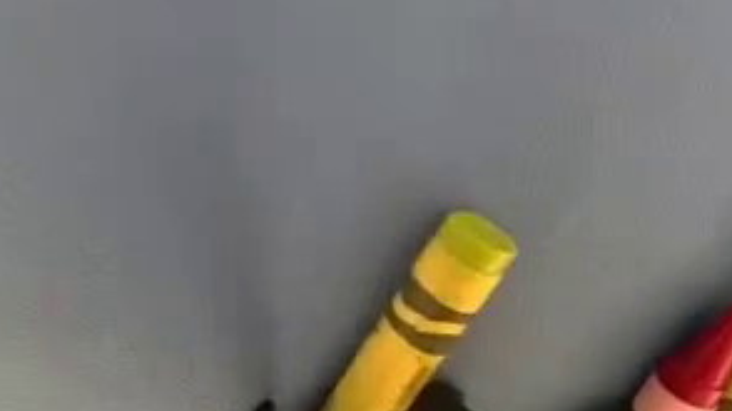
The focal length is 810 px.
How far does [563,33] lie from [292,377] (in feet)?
0.149

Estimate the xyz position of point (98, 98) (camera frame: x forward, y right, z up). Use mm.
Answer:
(72, -25, 10)

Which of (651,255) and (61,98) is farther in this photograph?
(651,255)

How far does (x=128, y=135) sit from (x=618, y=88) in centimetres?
4.7

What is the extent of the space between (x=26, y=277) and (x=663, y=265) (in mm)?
68

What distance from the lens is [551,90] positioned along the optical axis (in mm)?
81

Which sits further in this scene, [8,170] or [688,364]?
[688,364]

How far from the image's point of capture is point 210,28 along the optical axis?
7.2cm

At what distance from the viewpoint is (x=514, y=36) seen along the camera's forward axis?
0.077 metres

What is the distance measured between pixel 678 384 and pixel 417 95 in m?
0.051

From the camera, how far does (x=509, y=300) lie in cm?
9.2

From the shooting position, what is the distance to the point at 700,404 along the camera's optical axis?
0.334 feet

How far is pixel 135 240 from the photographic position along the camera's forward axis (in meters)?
0.080

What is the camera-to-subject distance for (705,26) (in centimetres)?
8.1

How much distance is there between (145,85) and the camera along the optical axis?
0.073 meters

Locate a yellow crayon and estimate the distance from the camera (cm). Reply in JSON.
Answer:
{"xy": [399, 357], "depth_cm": 9.2}

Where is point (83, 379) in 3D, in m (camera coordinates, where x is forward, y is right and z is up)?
(0.086, -0.032, -0.020)

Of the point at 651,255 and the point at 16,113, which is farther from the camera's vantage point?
the point at 651,255
